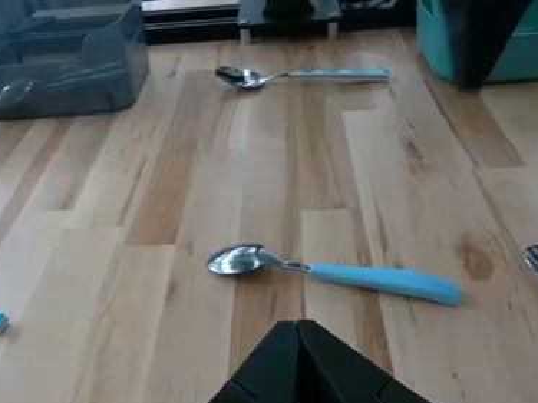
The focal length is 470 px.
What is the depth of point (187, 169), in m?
0.390
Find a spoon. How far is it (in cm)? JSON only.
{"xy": [240, 258], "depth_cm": 30.3}
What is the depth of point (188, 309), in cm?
28.4
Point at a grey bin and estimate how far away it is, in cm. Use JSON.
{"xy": [63, 43], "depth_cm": 57.8}
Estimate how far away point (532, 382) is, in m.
0.232
